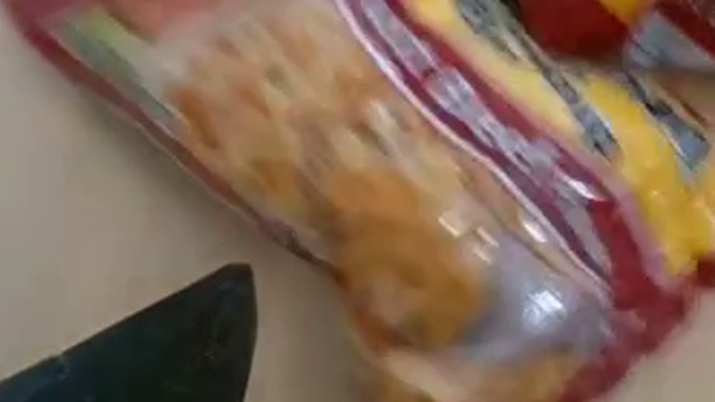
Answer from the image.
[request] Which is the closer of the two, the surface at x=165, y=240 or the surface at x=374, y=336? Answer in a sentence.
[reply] Between the surface at x=165, y=240 and the surface at x=374, y=336, the one more in the foreground is the surface at x=374, y=336.
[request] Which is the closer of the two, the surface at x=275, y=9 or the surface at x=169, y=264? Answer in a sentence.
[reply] Between the surface at x=275, y=9 and the surface at x=169, y=264, the one more in the foreground is the surface at x=275, y=9.
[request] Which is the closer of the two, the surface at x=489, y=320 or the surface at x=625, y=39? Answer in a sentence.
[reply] Between the surface at x=489, y=320 and the surface at x=625, y=39, the one more in the foreground is the surface at x=489, y=320.
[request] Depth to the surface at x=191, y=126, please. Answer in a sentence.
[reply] In this image, the depth of the surface at x=191, y=126 is roughly 133 mm.
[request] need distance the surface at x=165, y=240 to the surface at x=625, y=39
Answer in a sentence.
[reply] The distance of the surface at x=165, y=240 from the surface at x=625, y=39 is about 113 mm.
